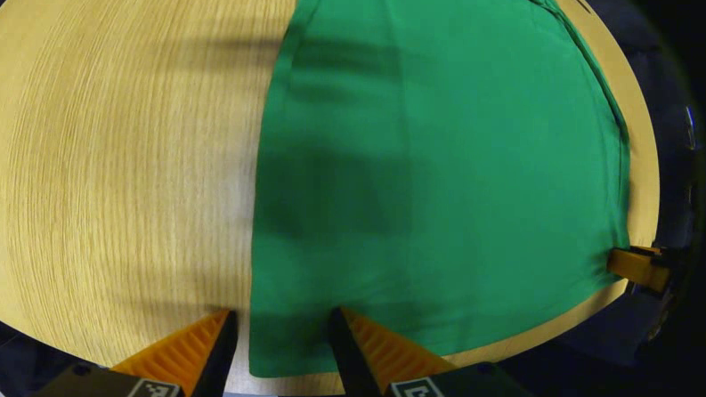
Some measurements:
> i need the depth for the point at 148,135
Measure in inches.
It's roughly 4.2in from the lens.
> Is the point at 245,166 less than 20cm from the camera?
yep
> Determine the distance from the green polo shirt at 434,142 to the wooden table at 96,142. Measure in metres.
Somewhere around 0.176m.
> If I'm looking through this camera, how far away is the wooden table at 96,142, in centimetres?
Looks like 9.7cm.
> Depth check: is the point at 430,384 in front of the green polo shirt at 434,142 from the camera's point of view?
yep
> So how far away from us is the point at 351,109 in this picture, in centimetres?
13.1cm or so.
